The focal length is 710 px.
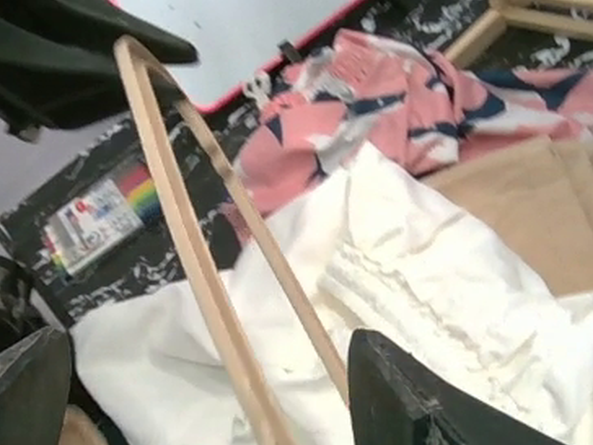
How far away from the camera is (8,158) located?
2.858ft

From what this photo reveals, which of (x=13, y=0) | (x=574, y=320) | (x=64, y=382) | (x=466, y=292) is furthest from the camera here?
(x=466, y=292)

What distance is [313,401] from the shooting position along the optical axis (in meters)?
0.461

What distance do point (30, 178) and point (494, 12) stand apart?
58.6 cm

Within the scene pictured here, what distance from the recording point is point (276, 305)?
0.533 metres

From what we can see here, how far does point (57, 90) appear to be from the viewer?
348 mm

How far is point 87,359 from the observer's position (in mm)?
596

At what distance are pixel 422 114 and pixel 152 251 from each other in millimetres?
293

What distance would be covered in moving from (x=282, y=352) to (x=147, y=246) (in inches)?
10.25

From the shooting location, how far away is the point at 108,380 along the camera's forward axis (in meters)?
0.582

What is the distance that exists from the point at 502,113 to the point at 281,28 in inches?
11.40

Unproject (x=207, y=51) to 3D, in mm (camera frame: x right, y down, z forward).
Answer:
(-101, -191, 800)

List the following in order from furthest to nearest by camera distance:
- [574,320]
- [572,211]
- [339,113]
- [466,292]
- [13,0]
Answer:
[339,113] → [572,211] → [466,292] → [574,320] → [13,0]

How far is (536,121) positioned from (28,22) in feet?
1.429

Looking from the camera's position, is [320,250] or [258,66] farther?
[258,66]

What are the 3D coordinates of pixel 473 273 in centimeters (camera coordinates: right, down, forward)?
(11.6, 3.4, 47.5)

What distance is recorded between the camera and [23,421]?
0.365ft

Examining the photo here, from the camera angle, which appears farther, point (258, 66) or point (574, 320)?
point (258, 66)

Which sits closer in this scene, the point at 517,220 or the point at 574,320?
the point at 574,320

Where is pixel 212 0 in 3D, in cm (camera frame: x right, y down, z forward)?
(-9.5, -24.7, 79.9)

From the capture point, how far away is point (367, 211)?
0.523m

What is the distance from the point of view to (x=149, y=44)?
0.347m
